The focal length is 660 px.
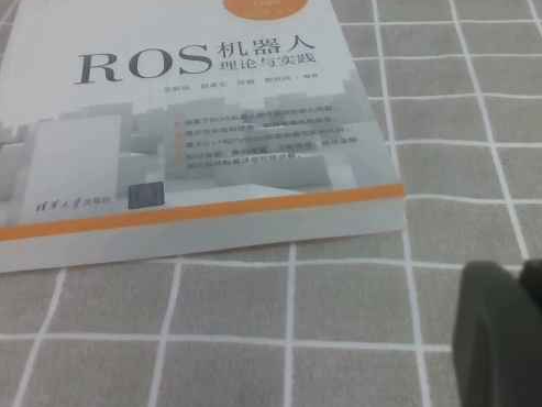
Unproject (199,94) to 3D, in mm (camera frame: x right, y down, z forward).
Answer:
(-35, -54, 325)

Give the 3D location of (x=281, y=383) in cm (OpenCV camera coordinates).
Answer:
(0.4, 6.4, 23.7)

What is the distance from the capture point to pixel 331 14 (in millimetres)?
375

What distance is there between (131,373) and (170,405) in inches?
0.80

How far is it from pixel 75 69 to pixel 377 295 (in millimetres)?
195

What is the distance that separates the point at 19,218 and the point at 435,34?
0.26 m

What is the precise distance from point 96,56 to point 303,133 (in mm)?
128

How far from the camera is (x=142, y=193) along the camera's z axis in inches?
10.89

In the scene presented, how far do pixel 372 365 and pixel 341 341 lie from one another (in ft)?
0.05

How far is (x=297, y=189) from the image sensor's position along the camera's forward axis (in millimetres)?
276

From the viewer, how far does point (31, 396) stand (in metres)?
0.24

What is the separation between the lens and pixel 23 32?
0.37 meters

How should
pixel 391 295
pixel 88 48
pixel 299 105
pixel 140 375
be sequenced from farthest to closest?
pixel 88 48, pixel 299 105, pixel 391 295, pixel 140 375

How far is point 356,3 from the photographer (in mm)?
427

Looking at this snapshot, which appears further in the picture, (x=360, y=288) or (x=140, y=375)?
(x=360, y=288)

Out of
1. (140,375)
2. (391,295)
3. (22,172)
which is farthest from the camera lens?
(22,172)

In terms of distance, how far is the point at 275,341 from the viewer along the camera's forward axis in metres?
0.25

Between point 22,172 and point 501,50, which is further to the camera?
point 501,50

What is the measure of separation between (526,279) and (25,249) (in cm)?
20.9

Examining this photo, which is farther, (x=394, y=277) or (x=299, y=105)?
(x=299, y=105)

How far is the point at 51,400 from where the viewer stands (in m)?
0.24

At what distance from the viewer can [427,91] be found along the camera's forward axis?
357mm

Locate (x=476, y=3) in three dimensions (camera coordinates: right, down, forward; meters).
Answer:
(0.129, -0.126, 0.422)
